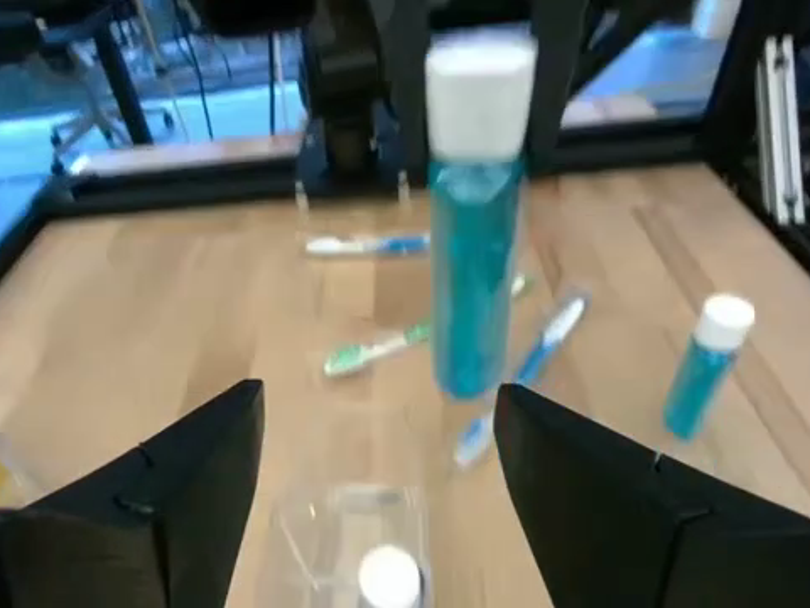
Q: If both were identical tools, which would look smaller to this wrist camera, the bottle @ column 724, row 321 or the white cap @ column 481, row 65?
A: the bottle
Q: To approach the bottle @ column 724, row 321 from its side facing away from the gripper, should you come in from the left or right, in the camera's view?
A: right
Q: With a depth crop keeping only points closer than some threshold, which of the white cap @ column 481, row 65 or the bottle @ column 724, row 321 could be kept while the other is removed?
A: the white cap
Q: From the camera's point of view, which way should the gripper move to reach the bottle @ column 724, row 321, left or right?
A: right
